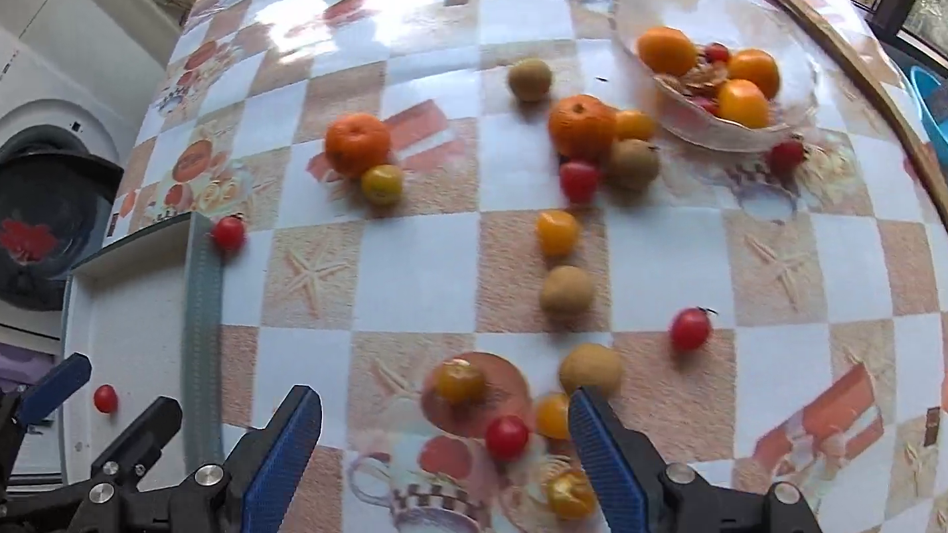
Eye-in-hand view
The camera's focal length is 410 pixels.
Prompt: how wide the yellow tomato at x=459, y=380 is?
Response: Best guess: 2.3 cm.

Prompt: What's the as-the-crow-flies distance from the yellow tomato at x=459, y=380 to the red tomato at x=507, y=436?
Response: That's roughly 3.3 cm.

